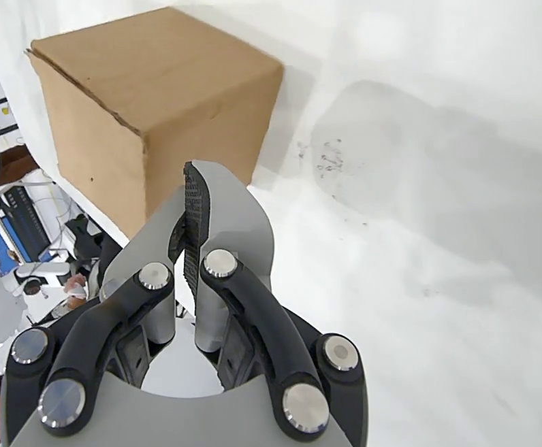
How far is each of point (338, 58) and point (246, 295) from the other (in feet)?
0.323

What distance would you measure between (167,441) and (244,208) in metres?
0.057

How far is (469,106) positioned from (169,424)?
0.119m

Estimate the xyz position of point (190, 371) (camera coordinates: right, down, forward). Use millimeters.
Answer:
(-119, 215, 490)

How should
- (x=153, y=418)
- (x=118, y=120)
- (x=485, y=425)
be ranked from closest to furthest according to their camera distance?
(x=153, y=418)
(x=118, y=120)
(x=485, y=425)

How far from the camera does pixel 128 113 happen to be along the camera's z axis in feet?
0.338

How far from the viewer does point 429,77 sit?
0.111m

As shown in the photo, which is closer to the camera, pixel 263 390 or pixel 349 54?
pixel 263 390

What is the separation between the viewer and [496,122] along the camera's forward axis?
108 mm

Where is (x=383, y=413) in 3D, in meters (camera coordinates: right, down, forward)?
(0.073, 0.126, 0.248)

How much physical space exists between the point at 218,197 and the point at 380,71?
0.250ft

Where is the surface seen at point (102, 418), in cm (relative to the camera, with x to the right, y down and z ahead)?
(-2.8, 3.3, 5.4)

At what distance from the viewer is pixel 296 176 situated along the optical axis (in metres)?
0.174

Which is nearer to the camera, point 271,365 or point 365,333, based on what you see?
point 271,365

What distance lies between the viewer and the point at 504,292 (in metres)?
0.141

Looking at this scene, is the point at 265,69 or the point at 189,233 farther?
the point at 265,69

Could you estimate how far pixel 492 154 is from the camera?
0.115 meters

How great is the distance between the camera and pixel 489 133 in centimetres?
11.1

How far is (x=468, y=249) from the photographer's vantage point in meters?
0.140

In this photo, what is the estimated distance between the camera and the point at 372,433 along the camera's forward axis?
273 mm

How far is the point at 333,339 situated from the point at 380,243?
0.318 ft

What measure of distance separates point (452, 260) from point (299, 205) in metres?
0.074

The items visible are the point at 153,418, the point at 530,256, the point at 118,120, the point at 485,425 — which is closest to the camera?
the point at 153,418
